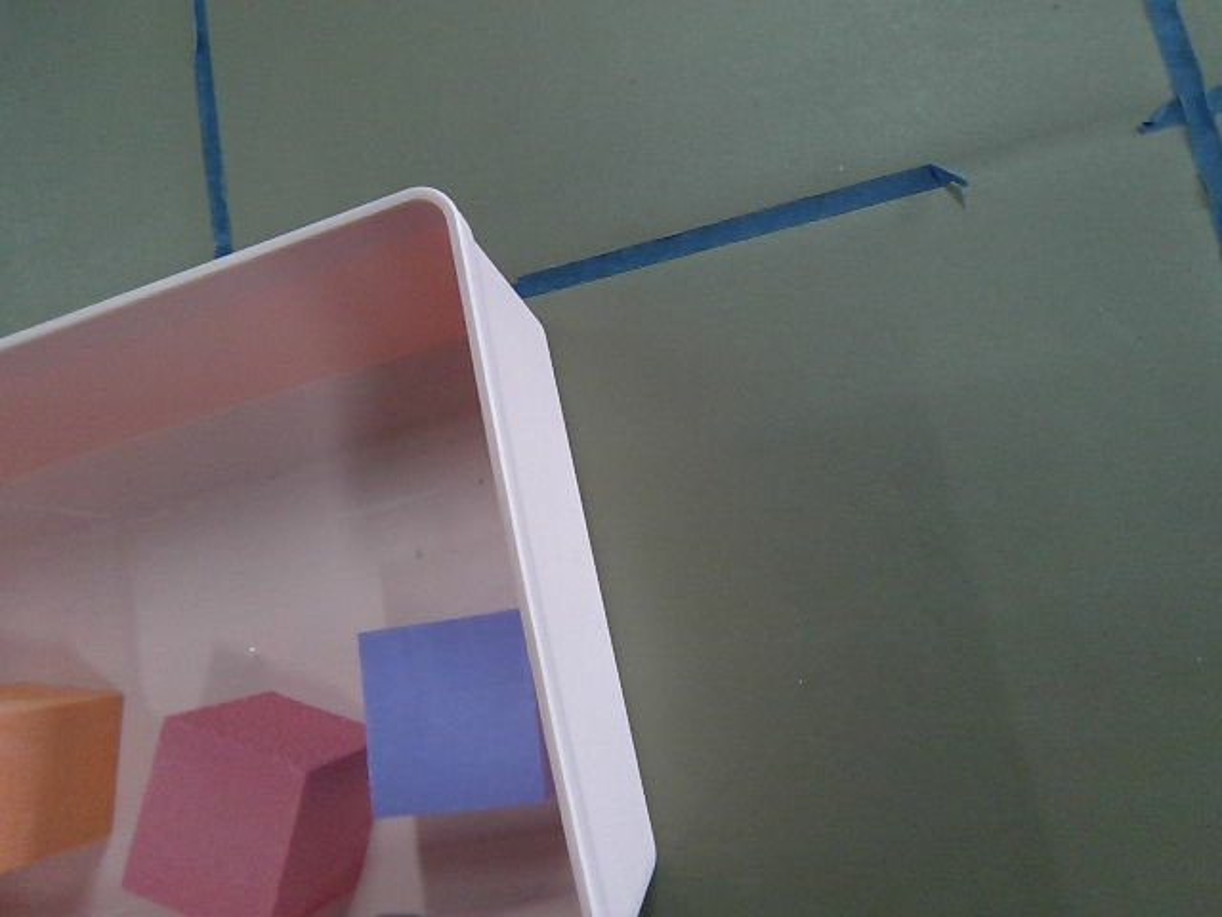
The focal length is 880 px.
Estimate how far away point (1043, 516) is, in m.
0.310
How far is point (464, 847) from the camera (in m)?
0.343
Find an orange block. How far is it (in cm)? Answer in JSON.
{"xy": [58, 730], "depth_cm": 36.2}
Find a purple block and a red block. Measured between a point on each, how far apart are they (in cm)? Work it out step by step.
Purple block: pixel (451, 711), depth ≈ 28.8 cm
Red block: pixel (256, 816), depth ≈ 29.9 cm
Gap in the image plane ≈ 7.9 cm
Depth gap = 29.9 − 28.8 = 1.1 cm
Total distance = √(gap in the image plane² + depth gap²) = √(7.9² + 1.1²) = 8.0 cm
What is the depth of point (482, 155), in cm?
38.4
